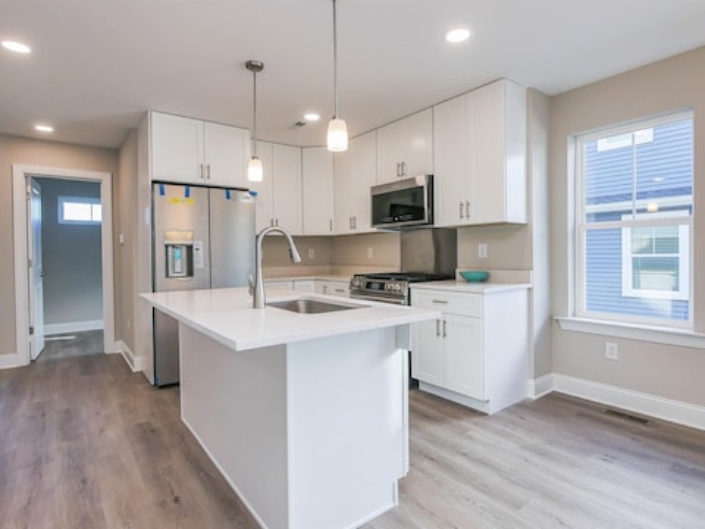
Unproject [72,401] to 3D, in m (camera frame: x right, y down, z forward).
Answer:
(-2.23, 1.10, 3.31)

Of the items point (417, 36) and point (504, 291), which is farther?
point (504, 291)

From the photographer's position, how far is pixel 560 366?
3.43 meters

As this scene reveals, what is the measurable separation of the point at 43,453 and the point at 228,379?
1.37 m

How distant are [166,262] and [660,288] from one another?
393 centimetres

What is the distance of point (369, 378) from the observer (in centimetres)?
181

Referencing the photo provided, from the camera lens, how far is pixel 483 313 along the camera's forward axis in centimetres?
294

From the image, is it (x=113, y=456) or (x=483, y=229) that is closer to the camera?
(x=113, y=456)

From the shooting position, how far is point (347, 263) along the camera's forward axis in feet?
17.2

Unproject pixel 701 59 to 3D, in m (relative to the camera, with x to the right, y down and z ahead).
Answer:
(2.24, -1.32, 2.67)

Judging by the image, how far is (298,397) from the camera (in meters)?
1.59

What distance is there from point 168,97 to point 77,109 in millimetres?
895

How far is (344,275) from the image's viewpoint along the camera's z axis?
516cm

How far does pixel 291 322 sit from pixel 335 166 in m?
3.51

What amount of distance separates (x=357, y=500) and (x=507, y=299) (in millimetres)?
1924

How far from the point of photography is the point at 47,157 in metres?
4.48

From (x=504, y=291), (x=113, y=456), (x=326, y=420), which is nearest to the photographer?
(x=326, y=420)

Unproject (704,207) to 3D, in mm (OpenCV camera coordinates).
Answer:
(2263, -363, 2671)

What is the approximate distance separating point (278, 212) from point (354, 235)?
995 millimetres

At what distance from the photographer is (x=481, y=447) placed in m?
2.46

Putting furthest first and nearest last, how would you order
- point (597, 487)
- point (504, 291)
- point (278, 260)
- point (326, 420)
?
point (278, 260)
point (504, 291)
point (597, 487)
point (326, 420)

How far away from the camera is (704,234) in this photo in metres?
2.67

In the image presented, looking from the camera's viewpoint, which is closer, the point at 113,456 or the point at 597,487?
the point at 597,487
